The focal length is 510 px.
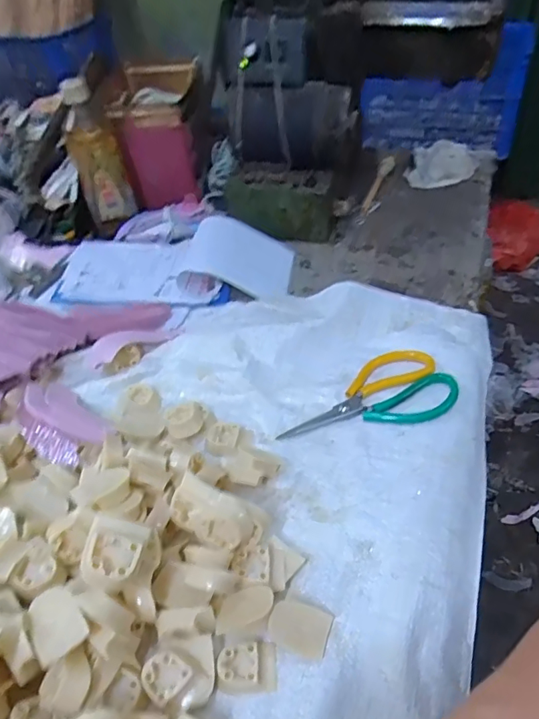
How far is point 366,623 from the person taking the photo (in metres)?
0.34

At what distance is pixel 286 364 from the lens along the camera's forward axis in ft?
1.92

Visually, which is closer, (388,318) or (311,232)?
(388,318)

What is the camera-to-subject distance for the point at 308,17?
0.80 m

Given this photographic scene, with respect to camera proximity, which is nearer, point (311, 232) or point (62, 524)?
point (62, 524)

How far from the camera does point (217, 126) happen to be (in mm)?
831

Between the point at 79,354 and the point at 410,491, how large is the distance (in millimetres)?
403

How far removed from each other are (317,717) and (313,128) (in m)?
0.71

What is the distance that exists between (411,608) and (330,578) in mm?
70

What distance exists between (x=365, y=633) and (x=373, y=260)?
53.9cm

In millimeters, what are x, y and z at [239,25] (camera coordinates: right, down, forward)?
(-25, -358, 730)

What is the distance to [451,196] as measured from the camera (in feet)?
2.87

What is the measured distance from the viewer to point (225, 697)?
32.2 centimetres

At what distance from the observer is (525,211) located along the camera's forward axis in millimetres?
2040

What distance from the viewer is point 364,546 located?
404 millimetres

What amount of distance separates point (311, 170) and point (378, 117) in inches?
53.32

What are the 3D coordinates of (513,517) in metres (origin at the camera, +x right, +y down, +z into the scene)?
(0.612, 0.395, 1.164)

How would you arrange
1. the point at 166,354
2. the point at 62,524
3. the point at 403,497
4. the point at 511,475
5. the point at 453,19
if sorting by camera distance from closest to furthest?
the point at 62,524, the point at 403,497, the point at 166,354, the point at 453,19, the point at 511,475

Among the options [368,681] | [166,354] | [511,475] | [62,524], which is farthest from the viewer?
[511,475]

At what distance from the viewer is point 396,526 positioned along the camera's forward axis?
1.361ft

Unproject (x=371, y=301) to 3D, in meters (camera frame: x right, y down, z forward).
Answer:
(0.124, -0.054, 0.631)

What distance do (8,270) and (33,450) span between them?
0.41m

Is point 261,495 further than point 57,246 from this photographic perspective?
No
